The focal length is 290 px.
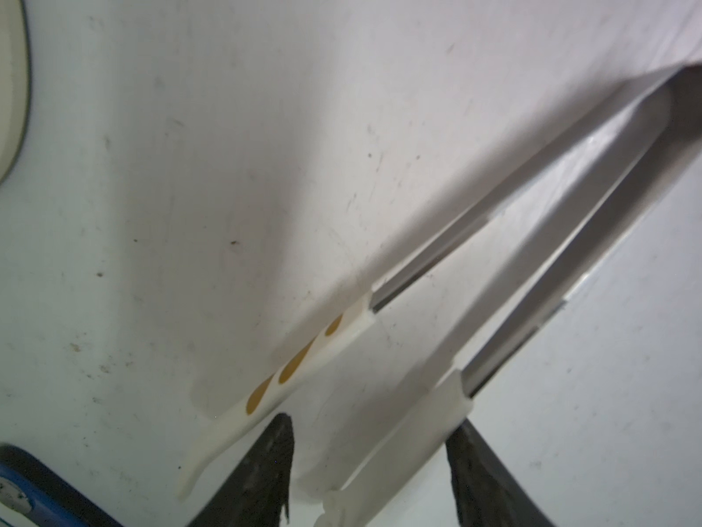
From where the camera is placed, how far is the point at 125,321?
0.404ft

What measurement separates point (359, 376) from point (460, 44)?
3.75 inches

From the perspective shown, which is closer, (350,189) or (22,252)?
(350,189)

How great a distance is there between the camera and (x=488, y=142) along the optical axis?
70 millimetres

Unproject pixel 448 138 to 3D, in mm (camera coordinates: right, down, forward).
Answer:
(25, -29, 72)

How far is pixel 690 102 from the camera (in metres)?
0.057

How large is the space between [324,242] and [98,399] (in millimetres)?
139

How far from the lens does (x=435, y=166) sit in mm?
75

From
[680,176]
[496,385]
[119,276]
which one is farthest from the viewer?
[119,276]

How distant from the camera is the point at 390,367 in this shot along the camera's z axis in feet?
0.331

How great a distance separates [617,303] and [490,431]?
2.22 inches

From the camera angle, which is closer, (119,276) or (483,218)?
(483,218)

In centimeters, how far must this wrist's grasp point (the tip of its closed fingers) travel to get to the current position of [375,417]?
1.6

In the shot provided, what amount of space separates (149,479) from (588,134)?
228mm

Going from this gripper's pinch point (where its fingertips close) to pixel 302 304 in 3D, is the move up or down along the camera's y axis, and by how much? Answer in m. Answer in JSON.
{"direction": "up", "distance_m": 0.037}

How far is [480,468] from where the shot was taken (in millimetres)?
68

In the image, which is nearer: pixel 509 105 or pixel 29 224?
pixel 509 105

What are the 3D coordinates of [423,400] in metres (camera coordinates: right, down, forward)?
(0.025, 0.045, 0.102)

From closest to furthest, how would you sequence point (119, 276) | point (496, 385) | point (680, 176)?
point (680, 176), point (496, 385), point (119, 276)

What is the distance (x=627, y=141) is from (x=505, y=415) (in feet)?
0.269

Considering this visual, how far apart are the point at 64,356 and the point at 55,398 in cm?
3.2

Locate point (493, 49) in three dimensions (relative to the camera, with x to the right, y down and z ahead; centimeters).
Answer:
(3.2, -4.5, 6.3)

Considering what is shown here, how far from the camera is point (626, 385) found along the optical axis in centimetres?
8.3

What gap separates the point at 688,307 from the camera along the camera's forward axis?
71 millimetres

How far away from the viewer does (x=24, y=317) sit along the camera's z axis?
138 mm

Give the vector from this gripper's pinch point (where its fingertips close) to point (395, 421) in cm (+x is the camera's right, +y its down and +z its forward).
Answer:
(1.0, 0.5, 1.3)

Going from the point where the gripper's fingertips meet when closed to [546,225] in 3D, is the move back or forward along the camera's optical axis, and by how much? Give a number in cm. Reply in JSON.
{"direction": "back", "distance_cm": 2.3}
